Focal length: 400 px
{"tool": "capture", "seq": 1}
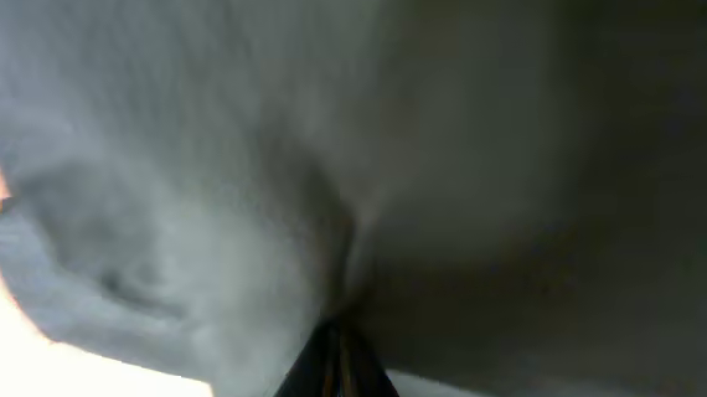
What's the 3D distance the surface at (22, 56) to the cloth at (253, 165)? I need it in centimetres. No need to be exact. Around 10 cm.
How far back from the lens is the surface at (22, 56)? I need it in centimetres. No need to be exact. Somewhere near 14 cm.
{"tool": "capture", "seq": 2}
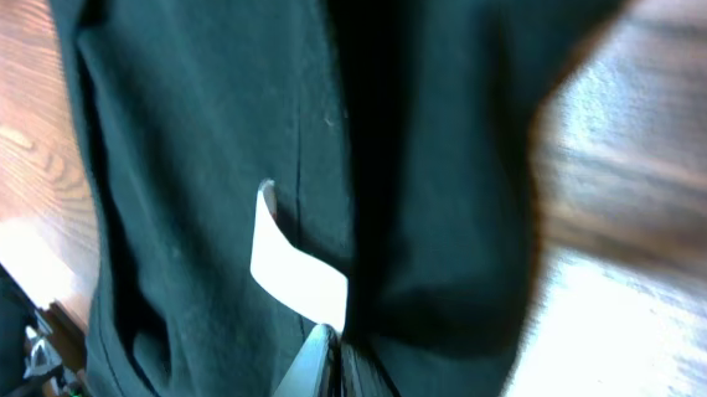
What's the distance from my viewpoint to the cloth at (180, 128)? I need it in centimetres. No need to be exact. Depth: 18 cm.
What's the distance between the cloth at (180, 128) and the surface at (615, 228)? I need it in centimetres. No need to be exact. That's roughly 16 cm.
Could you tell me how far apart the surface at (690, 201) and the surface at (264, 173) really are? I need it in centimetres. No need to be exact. Estimated: 12 cm.
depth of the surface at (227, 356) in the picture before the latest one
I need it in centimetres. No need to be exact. 16 cm or so.
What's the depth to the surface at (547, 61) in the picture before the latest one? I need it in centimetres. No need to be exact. It's about 8 cm away.
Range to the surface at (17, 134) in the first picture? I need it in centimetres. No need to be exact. About 16 cm.
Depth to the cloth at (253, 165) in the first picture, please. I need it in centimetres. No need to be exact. Around 13 cm.
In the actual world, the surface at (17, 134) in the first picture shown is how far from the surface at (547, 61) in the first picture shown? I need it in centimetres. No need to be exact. 19 cm or so.
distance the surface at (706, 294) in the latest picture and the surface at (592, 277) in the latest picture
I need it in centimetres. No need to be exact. Straight line: 2 cm.
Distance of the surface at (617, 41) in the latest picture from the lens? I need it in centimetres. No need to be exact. About 9 cm.
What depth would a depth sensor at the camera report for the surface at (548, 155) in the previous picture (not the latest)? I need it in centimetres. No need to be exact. 9 cm.
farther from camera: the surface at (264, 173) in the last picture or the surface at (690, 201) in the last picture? That would be the surface at (264, 173) in the last picture.
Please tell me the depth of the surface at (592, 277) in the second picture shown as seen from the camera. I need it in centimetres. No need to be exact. It's about 10 cm away.
